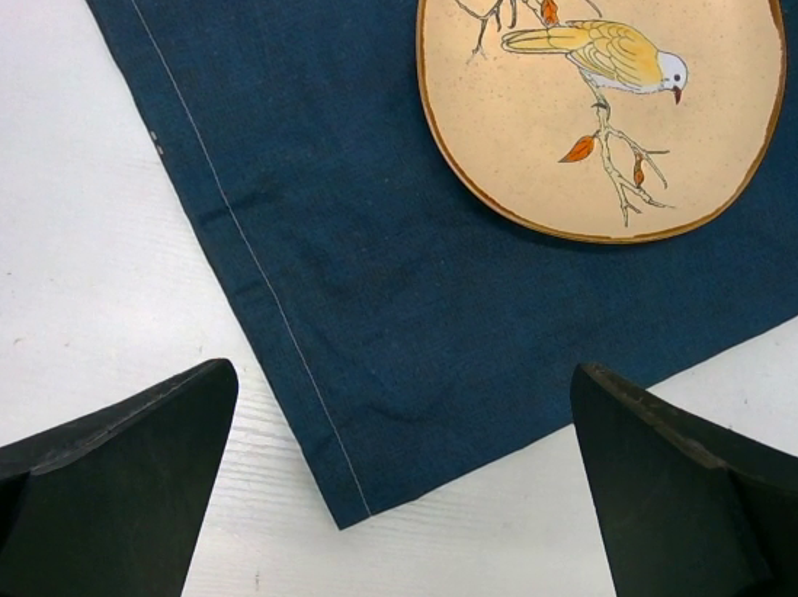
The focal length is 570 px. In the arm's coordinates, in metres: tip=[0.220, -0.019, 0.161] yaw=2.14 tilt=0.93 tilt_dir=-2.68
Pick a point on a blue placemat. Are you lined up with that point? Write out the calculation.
Blue placemat: at (419, 327)
Where the gripper would land if it went straight down: (375, 352)
Error right in the image ≈ 0.023 m
Error up in the image ≈ 0.013 m
Image right, in the arm's axes = (cos(yaw), sin(yaw)) = (cos(2.14), sin(2.14)) = (-0.539, 0.842)
Image up, in the arm's axes = (-sin(yaw), cos(yaw)) = (-0.842, -0.539)
Move = error right · image right + error up · image up = 0.023 · (-0.539, 0.842) + 0.013 · (-0.842, -0.539) = (-0.023, 0.012) m
Target = tip + move = (0.220, -0.019) + (-0.023, 0.012) = (0.197, -0.007) m
Distance to move = √((-0.023)² + 0.012²) = 0.026 m
Lined up (within 0.02 m)? 0.026 ≥ 0.02, so no
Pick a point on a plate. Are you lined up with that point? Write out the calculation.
Plate: at (602, 89)
Where the gripper would land if it went straight down: (375, 352)
Error right in the image ≈ 0.120 m
Error up in the image ≈ 0.141 m
Image right, in the arm's axes = (cos(yaw), sin(yaw)) = (cos(2.14), sin(2.14)) = (-0.539, 0.842)
Image up, in the arm's axes = (-sin(yaw), cos(yaw)) = (-0.842, -0.539)
Move = error right · image right + error up · image up = 0.120 · (-0.539, 0.842) + 0.141 · (-0.842, -0.539) = (-0.183, 0.025) m
Target = tip + move = (0.220, -0.019) + (-0.183, 0.025) = (0.037, 0.006) m
Distance to move = √((-0.183)² + 0.025²) = 0.185 m
Lined up (within 0.02 m)? 0.185 ≥ 0.02, so no
